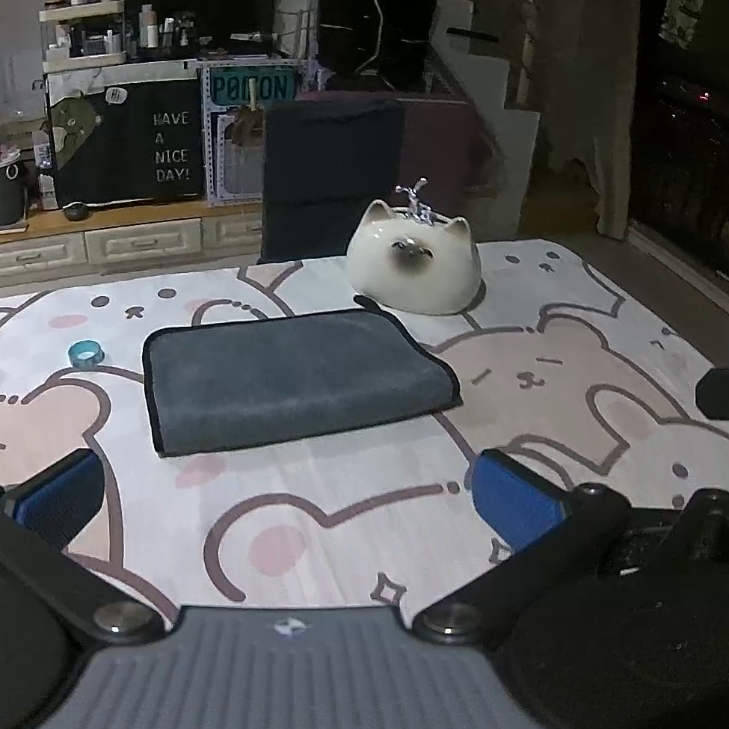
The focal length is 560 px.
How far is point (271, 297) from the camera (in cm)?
71.8
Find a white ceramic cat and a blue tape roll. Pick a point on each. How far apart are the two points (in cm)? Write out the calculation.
White ceramic cat: pixel (411, 259), depth ≈ 66.6 cm
Blue tape roll: pixel (84, 354), depth ≈ 59.8 cm
Offset across the image ≈ 39.5 cm
Depth offset = 66.6 - 59.8 = 6.8 cm
Total distance = √(offset across the image² + depth offset²) = √(39.5² + 6.8²) = 40.1 cm
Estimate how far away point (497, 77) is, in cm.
223.0
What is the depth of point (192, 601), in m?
0.37
